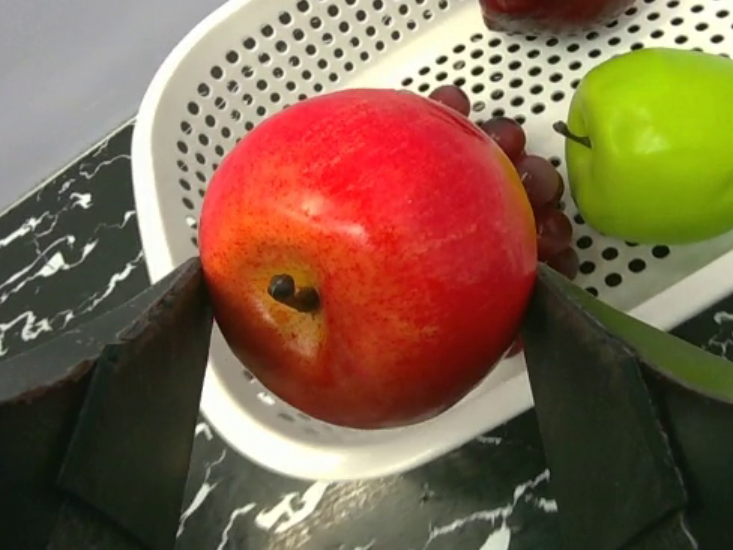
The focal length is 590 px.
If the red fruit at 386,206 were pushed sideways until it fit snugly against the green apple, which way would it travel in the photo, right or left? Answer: Right.
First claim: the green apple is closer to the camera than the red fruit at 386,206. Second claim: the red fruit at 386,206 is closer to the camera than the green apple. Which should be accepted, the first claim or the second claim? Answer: The second claim.
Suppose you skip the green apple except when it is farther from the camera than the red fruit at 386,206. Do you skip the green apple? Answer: No.
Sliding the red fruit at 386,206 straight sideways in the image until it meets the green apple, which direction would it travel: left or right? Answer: Right.
